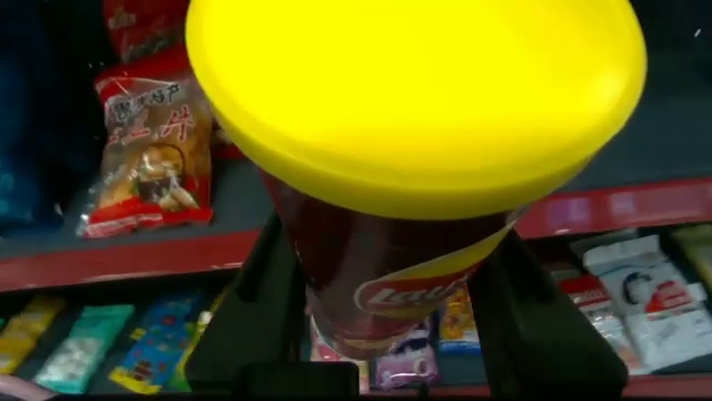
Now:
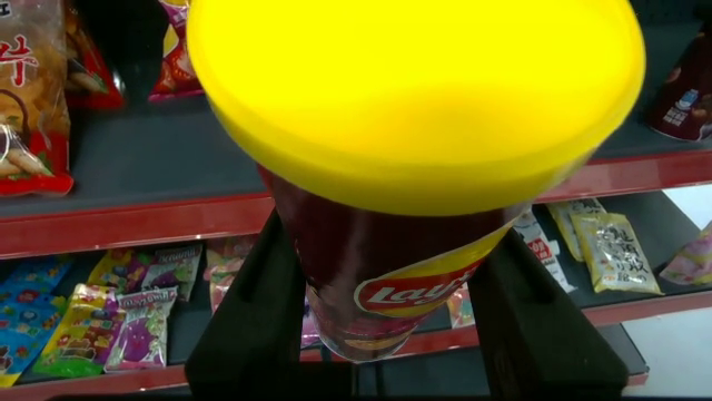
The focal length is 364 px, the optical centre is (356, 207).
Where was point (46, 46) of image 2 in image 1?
[199, 111]
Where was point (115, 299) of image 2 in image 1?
hidden
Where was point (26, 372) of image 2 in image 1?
[165, 386]
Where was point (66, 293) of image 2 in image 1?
[194, 319]
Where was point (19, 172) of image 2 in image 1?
[177, 205]
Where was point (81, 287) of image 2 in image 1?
[205, 315]
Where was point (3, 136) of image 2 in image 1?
[169, 178]
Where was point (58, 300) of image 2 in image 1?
[189, 325]
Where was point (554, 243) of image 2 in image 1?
[695, 286]
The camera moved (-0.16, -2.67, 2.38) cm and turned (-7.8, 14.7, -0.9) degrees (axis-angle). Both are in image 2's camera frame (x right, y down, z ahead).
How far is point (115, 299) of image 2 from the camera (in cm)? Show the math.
Same point in image 1: hidden, so can't triangulate
Estimated depth ≈ 68.5 cm
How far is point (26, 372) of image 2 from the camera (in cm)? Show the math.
Same point in image 1: (165, 386)
Lens distortion: small
Without the rotation = (165, 386) rotated by (7.8, -14.7, 0.9) degrees = (39, 351)
Disparity in y = 351 − 372 = -21 px
Pixels from centre = 351 − 207 = 144 px
Depth = (focal length × move down − pixels from centre × move ahead) / disparity = (364 × (-2.67) − 144 × 2.38) / (-21) = (-971.88 − 342.72) / (-21) = -1314.6 / (-21) = 62.6 cm
